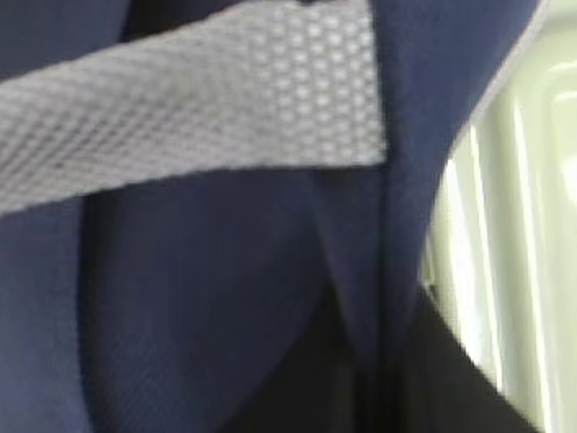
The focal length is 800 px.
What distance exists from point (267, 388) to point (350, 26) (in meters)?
0.04

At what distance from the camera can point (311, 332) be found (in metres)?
0.10

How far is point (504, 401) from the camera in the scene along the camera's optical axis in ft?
0.28

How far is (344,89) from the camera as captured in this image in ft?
0.32

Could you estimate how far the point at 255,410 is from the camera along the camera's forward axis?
0.271 ft

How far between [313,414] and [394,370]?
0.68 inches

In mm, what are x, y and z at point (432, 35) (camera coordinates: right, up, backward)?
(18, 23, -98)

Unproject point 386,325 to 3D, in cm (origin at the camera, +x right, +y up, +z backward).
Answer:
(1.3, -1.4, -10.3)

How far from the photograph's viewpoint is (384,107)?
0.10 m

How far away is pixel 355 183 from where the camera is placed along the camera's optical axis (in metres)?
0.10

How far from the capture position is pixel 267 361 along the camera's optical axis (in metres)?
0.14

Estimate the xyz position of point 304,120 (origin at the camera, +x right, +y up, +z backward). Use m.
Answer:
(0.002, 0.012, -0.099)

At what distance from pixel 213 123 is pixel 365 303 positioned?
0.101 feet

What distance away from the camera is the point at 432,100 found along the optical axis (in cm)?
9.9

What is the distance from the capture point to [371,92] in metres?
0.10
